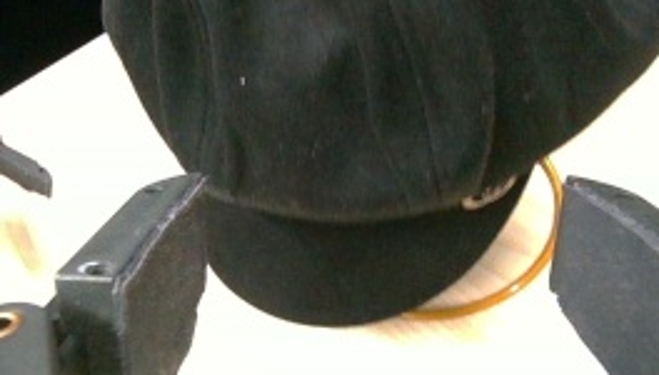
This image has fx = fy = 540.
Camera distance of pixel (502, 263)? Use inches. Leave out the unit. 11.9
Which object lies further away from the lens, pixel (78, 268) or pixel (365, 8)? pixel (365, 8)
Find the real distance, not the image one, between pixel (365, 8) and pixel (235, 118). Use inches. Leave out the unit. 2.1
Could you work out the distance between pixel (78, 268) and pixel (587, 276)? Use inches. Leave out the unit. 3.0
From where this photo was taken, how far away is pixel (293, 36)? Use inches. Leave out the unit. 6.1
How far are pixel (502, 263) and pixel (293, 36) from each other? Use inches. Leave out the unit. 7.9
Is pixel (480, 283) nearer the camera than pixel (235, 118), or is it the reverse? pixel (235, 118)
